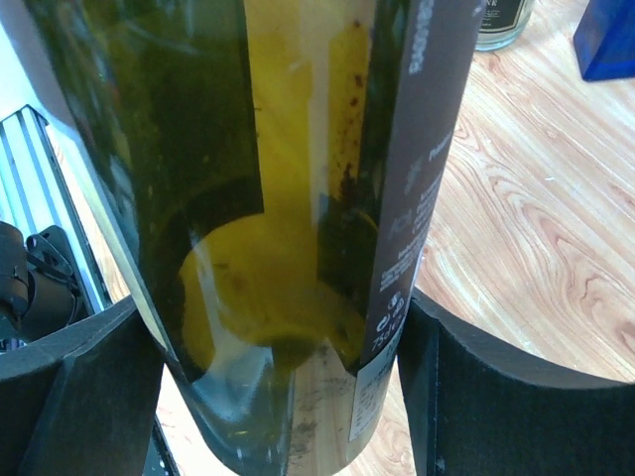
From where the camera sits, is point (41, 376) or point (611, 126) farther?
point (611, 126)

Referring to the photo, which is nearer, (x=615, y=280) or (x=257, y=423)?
(x=257, y=423)

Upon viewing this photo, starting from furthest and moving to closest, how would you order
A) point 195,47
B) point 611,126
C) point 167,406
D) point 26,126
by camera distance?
point 26,126
point 611,126
point 167,406
point 195,47

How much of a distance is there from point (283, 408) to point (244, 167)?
6.8 centimetres

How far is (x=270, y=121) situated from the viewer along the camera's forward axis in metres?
0.06

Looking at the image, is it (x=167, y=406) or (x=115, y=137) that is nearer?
(x=115, y=137)

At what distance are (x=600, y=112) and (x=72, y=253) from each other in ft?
1.80

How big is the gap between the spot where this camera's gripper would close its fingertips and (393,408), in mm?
236

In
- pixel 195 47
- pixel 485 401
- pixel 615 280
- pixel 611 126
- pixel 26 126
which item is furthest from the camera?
pixel 26 126

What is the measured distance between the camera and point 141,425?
4.39 inches

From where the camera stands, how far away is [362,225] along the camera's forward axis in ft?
0.24

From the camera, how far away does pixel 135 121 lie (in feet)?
0.19

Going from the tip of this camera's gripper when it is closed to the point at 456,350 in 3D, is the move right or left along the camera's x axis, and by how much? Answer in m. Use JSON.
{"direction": "right", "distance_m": 0.040}

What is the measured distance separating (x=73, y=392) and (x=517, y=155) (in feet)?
1.36

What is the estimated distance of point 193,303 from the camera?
0.08 meters

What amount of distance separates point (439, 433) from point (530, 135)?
1.260 ft

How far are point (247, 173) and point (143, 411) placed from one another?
0.269ft

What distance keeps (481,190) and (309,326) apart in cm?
35.0

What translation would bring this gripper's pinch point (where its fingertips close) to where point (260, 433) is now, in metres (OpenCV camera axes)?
(-0.003, 0.034, -0.035)

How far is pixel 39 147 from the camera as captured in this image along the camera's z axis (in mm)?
523

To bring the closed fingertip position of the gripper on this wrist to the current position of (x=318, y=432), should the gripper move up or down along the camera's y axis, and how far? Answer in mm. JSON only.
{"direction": "down", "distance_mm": 35}

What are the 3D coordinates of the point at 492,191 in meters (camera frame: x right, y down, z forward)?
(0.159, -0.042, 0.394)

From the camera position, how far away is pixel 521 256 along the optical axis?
368 millimetres

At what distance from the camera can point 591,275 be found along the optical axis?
0.35 m

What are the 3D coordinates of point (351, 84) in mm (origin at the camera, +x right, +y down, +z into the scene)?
(5, -21, 57)

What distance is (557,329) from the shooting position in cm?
34.2

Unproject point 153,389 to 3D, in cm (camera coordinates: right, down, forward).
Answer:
(-4.7, 4.3, 12.0)
